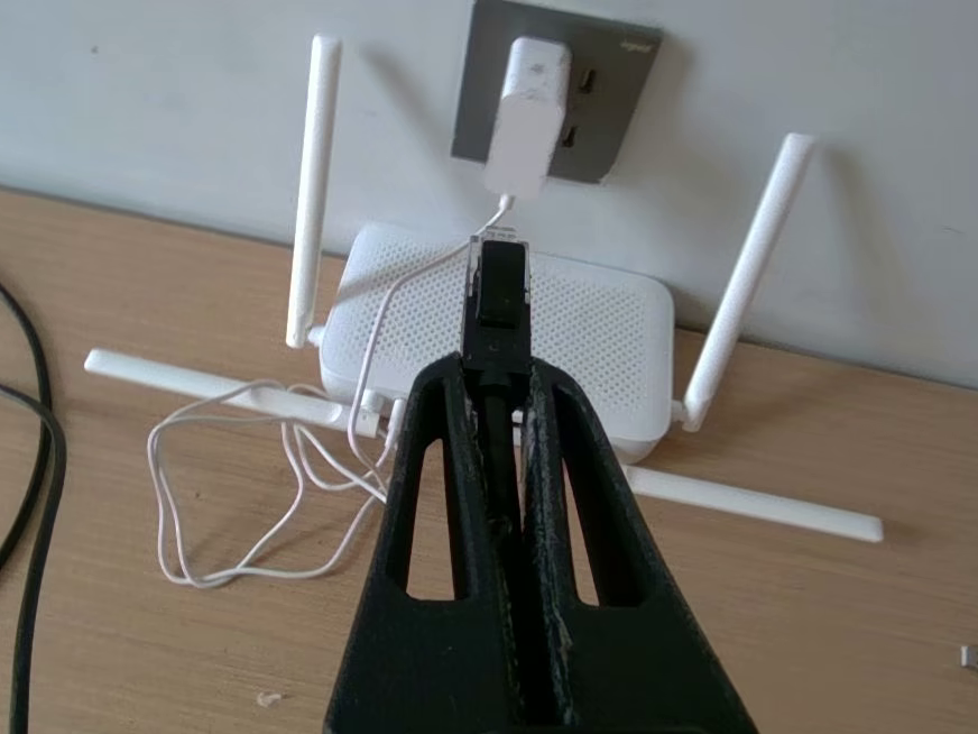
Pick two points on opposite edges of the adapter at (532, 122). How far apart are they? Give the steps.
Physical size ≈ 2.8 cm
Endpoints: (496, 115), (561, 129)
Size in the image = √((561 − 496)² + (129 − 115)²) = 66 px
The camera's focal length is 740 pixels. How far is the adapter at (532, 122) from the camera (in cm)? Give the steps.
Distance = focal length × physical size ÷ size in the image = 740 × 2.8 ÷ 66 = 31.4 cm
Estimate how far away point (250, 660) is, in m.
0.346
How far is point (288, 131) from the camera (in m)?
0.391
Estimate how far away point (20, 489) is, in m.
0.375
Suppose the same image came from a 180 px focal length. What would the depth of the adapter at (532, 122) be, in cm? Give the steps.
Distance = focal length × physical size ÷ size in the image = 180 × 2.8 ÷ 66 = 7.6 cm
